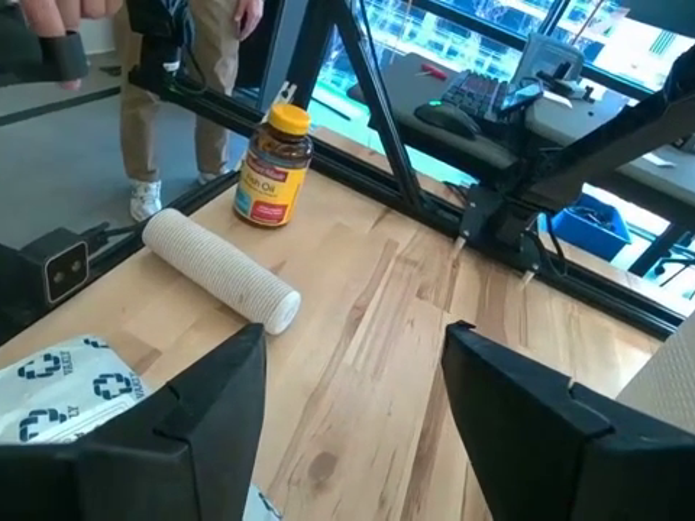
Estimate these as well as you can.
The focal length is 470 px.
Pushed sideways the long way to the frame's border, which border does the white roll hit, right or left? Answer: Right
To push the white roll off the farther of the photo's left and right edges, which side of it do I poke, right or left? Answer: Left
